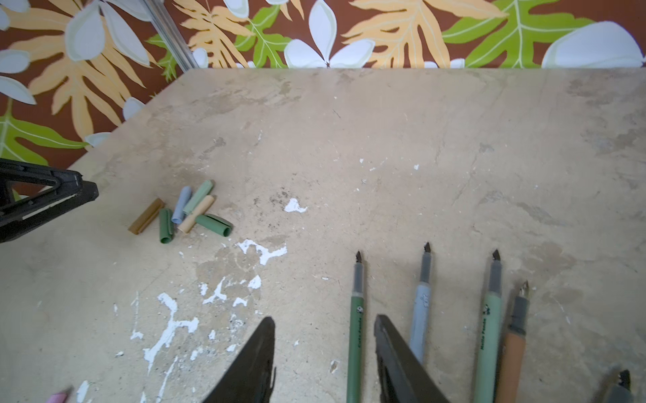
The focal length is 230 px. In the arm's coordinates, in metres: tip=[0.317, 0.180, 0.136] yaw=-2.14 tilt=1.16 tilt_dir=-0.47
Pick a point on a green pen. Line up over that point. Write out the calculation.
Green pen: pixel (490, 330)
Spot straight below the gripper: (352, 362)
Gap right in the picture ≈ 0.107 m
Gap up in the picture ≈ 0.015 m
Picture right, in the arm's axes = (cos(yaw), sin(yaw)) = (cos(-2.14), sin(-2.14)) = (-0.539, -0.842)
Picture up, in the arm's axes = (-sin(yaw), cos(yaw)) = (0.842, -0.539)
Move = gap right × picture right + gap up × picture up = 0.107 × (-0.539, -0.842) + 0.015 × (0.842, -0.539) = (-0.045, -0.098) m
Goal = tip + move = (0.317, 0.180) + (-0.045, -0.098) = (0.272, 0.082) m
Length of the move = √((-0.045)² + (-0.098)²) = 0.108 m
Lined up before moving (within 0.02 m)? 0.108 ≥ 0.02, so no
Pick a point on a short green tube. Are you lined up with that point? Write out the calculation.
Short green tube: pixel (167, 228)
Spot straight below the gripper: (352, 362)
Gap right in the picture ≈ -0.239 m
Gap up in the picture ≈ 0.150 m
Picture right, in the arm's axes = (cos(yaw), sin(yaw)) = (cos(-2.14), sin(-2.14)) = (-0.539, -0.842)
Picture up, in the arm's axes = (-sin(yaw), cos(yaw)) = (0.842, -0.539)
Move = gap right × picture right + gap up × picture up = -0.239 × (-0.539, -0.842) + 0.150 × (0.842, -0.539) = (0.255, 0.120) m
Goal = tip + move = (0.317, 0.180) + (0.255, 0.120) = (0.572, 0.300) m
Length of the move = √(0.255² + 0.120²) = 0.282 m
Lined up (within 0.02 m)? 0.282 ≥ 0.02, so no
